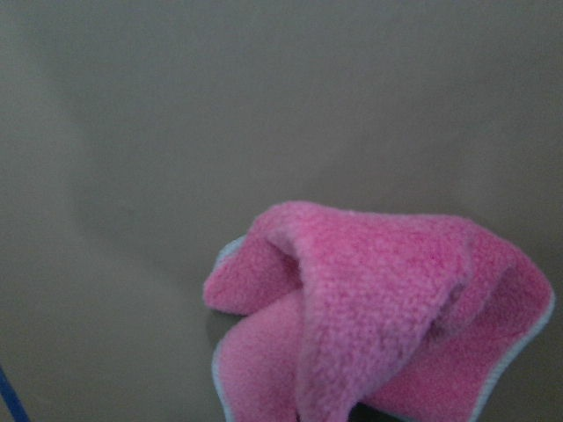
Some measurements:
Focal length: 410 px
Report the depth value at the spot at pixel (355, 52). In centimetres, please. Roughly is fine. Maybe 15 centimetres.
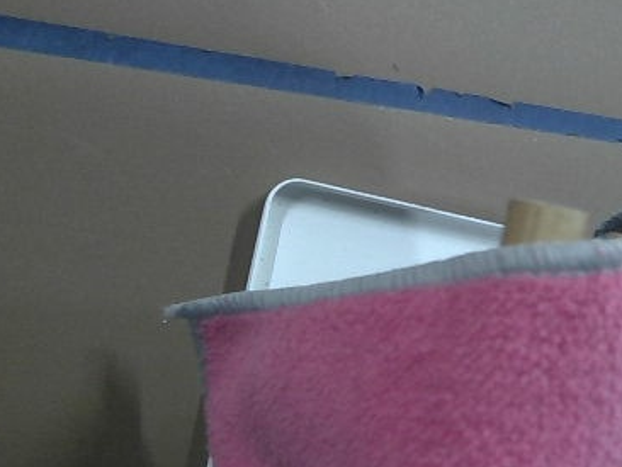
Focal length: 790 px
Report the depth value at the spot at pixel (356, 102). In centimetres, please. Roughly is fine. Maybe 28 centimetres.
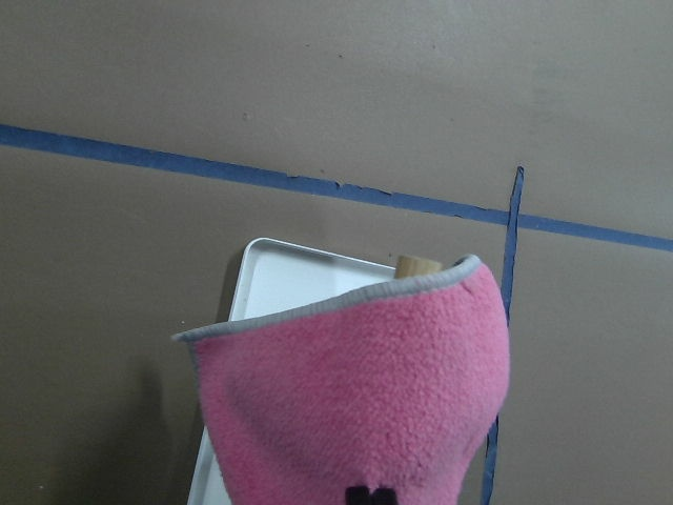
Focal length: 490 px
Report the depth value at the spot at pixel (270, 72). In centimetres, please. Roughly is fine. Maybe 29 centimetres.
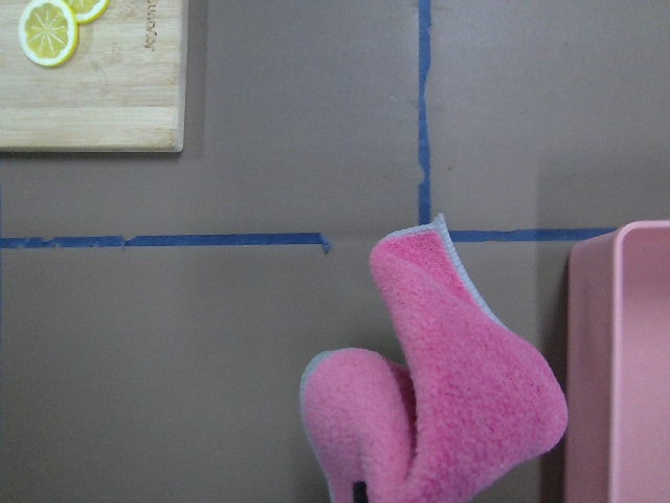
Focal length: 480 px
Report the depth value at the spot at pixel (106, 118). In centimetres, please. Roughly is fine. Maybe 44 centimetres.
